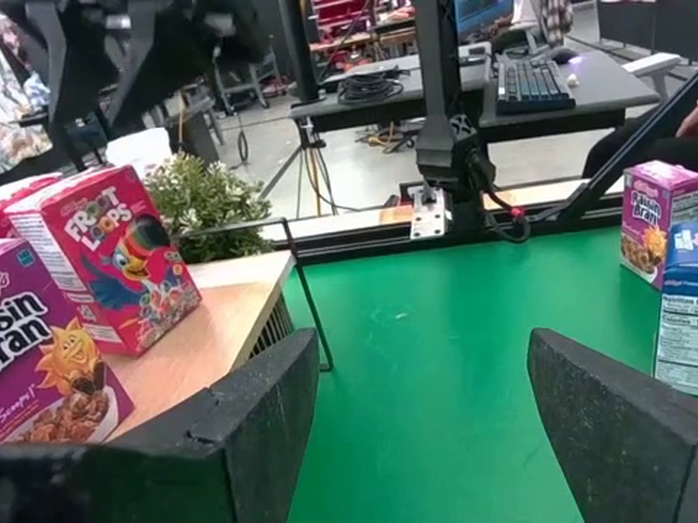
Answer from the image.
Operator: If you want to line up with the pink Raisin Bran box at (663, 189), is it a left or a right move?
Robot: Right.
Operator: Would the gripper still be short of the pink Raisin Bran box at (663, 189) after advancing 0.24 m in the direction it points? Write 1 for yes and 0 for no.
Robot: 1
